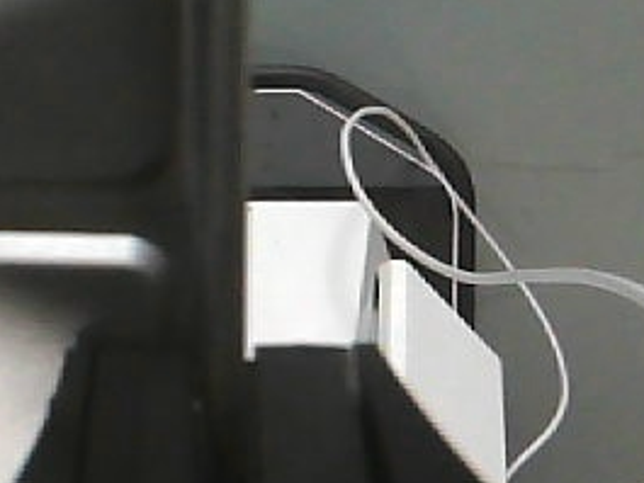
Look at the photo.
**Any idea how far point column 229, row 331 is from point column 577, row 455? Answer in cm. Answer in a sentence.**
A string stretched from point column 229, row 331 to point column 577, row 455 would measure 127.3 cm.

**As seen in the photo, which lies farther from the camera: point column 577, row 455 or point column 149, row 282? Answer in a sentence.**
Comparing point column 577, row 455 with point column 149, row 282, the object at greater depth is point column 577, row 455.

**depth from camera for point column 117, row 265
Answer in cm. Answer in a sentence.**
The distance from the camera to point column 117, row 265 comes out to 13.9 cm.

**Please tell me the depth of point column 229, row 331 as seen from the camera. Answer in cm. Answer in a sentence.**
The distance from the camera to point column 229, row 331 comes out to 12.2 cm.

**i need the depth for point column 88, row 188
Answer in cm. Answer in a sentence.**
Point column 88, row 188 sits 13.6 cm from the camera.

**distance from camera to point column 52, row 256? Answer in cm. Answer in a sentence.**
Point column 52, row 256 lies at roughly 14.0 cm from the camera.

**depth from camera for point column 205, row 15
Answer in cm. Answer in a sentence.**
The camera sees point column 205, row 15 at a depth of 12.2 cm.

